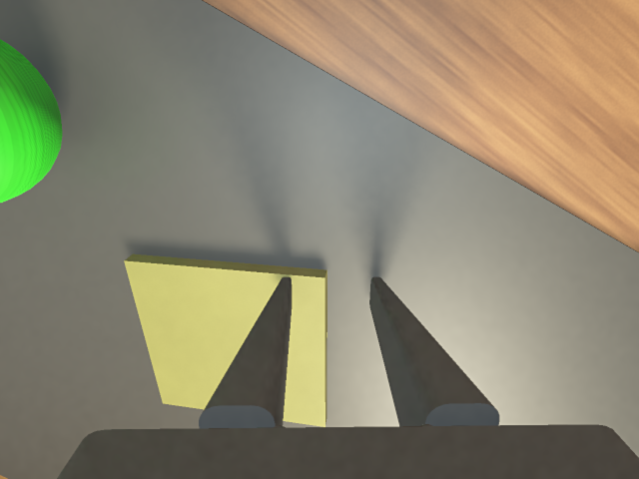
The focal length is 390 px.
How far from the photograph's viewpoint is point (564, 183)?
0.150 m

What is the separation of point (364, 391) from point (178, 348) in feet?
0.349

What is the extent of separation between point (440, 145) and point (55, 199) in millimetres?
184

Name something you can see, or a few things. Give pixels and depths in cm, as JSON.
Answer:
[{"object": "tile", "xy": [218, 319], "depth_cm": 20.0}]

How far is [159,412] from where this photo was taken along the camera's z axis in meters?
0.255

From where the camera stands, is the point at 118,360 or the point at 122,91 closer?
the point at 122,91

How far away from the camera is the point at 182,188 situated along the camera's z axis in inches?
6.98

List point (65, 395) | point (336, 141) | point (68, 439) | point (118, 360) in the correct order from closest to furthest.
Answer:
point (336, 141) → point (118, 360) → point (65, 395) → point (68, 439)

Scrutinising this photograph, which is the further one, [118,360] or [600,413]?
[118,360]

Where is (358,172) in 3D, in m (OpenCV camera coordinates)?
(0.016, -0.028, 0.160)

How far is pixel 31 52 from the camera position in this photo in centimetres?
16.1

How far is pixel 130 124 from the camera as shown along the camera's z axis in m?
0.168

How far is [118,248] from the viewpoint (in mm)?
200

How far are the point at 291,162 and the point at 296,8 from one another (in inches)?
2.20

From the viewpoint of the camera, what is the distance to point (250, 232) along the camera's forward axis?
182 millimetres

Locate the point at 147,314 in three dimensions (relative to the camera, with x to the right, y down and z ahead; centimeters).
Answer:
(-9.2, 4.0, 20.7)

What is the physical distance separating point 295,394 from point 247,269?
81mm

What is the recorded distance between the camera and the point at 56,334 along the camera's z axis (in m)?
0.238
